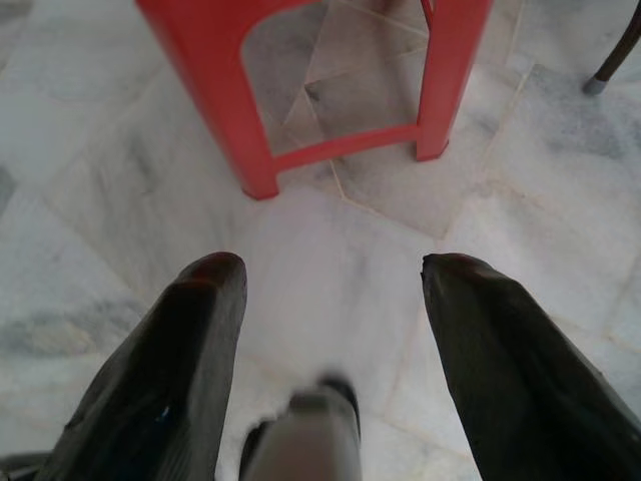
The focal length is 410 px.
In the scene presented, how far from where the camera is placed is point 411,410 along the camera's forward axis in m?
0.62

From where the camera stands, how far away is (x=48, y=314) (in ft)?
2.24

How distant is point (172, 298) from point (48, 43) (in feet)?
3.21

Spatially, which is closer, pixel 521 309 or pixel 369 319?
pixel 521 309

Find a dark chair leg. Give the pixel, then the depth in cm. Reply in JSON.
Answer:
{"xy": [612, 55], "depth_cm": 59.1}

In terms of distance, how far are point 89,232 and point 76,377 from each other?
24.1 centimetres

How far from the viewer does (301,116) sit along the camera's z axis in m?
0.69

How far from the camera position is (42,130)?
743 mm

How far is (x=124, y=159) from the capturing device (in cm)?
70.6

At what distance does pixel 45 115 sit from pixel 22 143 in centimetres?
6.6

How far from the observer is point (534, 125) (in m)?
0.66

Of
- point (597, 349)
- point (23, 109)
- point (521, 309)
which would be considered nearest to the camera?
point (521, 309)

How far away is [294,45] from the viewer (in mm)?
697

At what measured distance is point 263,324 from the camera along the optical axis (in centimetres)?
64.8

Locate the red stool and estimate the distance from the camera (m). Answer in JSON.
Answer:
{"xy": [215, 70], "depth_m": 0.317}

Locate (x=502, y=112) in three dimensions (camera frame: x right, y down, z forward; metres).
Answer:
(0.301, -0.205, 0.660)

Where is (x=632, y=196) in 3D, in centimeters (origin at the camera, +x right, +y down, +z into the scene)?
(49.5, -6.5, 63.4)

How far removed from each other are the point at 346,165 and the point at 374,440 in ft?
1.42
